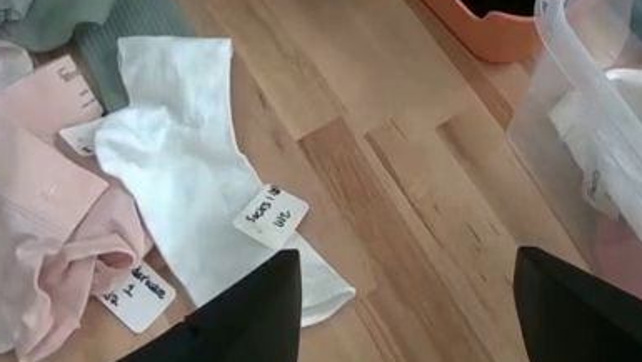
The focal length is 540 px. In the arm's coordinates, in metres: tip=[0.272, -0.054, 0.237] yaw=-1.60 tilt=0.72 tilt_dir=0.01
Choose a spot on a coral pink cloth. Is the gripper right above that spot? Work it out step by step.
Coral pink cloth: pixel (45, 227)
Spot straight below the gripper: (393, 346)
Error right in the picture ≈ -0.205 m
Error up in the picture ≈ 0.061 m
Picture right, in the arm's axes = (cos(yaw), sin(yaw)) = (cos(-1.60), sin(-1.60)) = (-0.029, -1.000)
Picture up, in the arm's axes = (-sin(yaw), cos(yaw)) = (1.000, -0.029)
Move = error right × picture right + error up × picture up = -0.205 × (-0.029, -1.000) + 0.061 × (1.000, -0.029) = (0.067, 0.203) m
New position = tip + move = (0.272, -0.054) + (0.067, 0.203) = (0.339, 0.149) m
Length of the move = √(0.067² + 0.203²) = 0.214 m
Lined up (within 0.02 m)? 0.214 ≥ 0.02, so no
